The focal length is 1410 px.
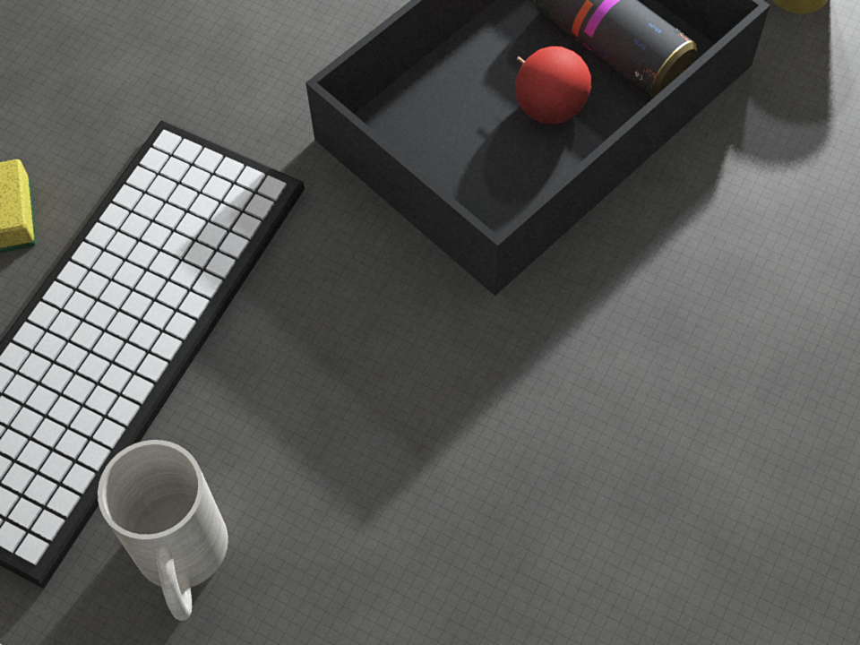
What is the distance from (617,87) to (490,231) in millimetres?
219

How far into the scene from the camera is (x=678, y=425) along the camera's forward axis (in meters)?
1.002

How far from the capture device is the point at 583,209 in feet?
3.513

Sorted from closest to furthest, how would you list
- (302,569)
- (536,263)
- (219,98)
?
1. (302,569)
2. (536,263)
3. (219,98)

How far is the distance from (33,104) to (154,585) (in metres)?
0.422

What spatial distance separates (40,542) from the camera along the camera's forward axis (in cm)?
95.3

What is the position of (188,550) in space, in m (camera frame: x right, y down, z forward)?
(-0.154, 0.146, 0.898)

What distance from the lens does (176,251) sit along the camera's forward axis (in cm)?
105.5

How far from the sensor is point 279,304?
3.453 feet

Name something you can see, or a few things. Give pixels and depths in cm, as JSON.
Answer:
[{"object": "keyboard", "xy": [122, 330], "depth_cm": 102.6}]

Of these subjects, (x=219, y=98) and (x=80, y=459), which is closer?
(x=80, y=459)

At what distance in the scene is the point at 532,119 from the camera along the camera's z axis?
3.677 ft

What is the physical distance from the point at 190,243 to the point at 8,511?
9.36 inches

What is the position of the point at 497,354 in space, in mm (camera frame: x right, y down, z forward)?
(50, 23, 1030)

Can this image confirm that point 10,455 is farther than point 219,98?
No

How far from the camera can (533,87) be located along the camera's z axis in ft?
3.526

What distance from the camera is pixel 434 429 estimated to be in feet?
3.295

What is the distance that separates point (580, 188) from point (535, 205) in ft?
0.169
